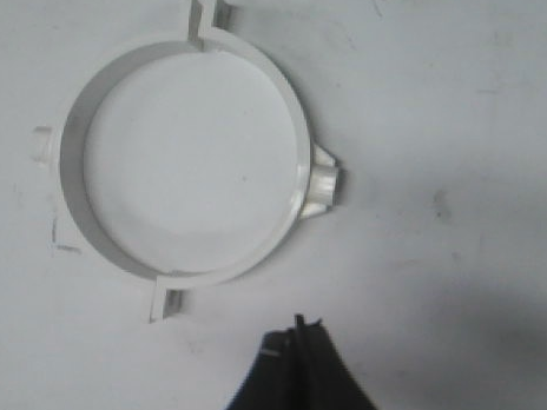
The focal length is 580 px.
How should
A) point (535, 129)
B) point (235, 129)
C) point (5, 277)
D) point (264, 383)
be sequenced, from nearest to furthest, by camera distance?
1. point (264, 383)
2. point (535, 129)
3. point (235, 129)
4. point (5, 277)

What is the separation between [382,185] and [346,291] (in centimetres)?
5.2

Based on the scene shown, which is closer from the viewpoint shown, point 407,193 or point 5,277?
point 407,193

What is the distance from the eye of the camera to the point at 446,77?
0.858 ft

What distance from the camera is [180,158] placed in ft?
0.929

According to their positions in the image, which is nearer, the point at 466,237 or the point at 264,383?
the point at 264,383

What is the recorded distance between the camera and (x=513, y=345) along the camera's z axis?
0.256 m

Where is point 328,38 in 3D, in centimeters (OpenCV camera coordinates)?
(2.5, -7.7, 27.1)

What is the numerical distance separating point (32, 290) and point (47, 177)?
2.28 inches

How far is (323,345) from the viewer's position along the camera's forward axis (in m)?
0.103

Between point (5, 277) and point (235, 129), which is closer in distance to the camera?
point (235, 129)

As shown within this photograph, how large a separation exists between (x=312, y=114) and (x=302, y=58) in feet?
0.088

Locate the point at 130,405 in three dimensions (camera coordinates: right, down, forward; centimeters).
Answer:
(-7.1, 9.9, 28.8)

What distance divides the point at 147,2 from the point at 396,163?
0.143 m

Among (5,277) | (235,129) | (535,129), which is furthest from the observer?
(5,277)

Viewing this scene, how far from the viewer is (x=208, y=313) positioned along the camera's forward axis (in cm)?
28.1

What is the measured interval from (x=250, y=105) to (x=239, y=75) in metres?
0.015

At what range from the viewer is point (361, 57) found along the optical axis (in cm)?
26.8

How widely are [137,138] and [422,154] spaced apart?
0.449 feet

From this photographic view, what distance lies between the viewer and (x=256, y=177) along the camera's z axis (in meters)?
0.277

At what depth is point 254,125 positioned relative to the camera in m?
0.277

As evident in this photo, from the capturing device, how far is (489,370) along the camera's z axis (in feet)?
0.845

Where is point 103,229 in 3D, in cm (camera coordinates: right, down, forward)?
(-8.3, 1.2, 28.7)
